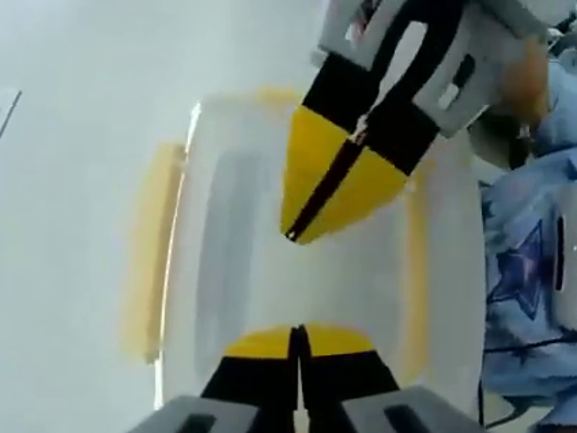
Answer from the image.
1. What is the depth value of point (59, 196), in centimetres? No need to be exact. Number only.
20
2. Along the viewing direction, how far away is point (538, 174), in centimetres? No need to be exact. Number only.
24
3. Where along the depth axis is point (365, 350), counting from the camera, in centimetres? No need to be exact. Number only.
8
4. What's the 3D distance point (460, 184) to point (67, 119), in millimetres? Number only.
414
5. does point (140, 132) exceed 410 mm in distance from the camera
No
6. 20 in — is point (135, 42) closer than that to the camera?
Yes
